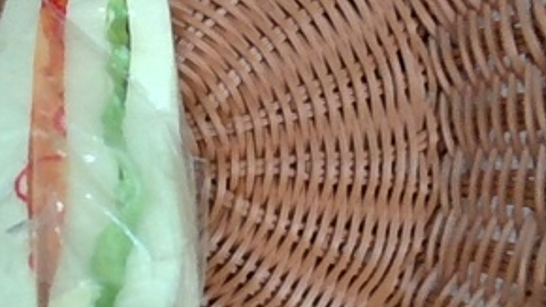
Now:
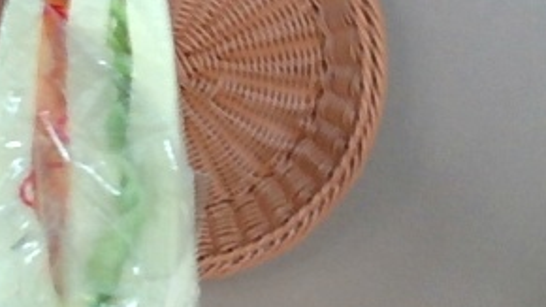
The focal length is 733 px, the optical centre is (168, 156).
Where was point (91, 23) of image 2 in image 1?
moved
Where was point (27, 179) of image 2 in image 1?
moved
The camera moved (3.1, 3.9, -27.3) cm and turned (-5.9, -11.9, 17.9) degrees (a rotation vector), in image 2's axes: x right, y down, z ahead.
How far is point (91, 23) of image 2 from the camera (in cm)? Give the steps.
In image 1: it moved, so can't triangulate
Depth ≈ 17.1 cm
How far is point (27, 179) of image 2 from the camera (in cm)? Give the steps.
In image 1: it moved, so can't triangulate
Depth ≈ 14.9 cm
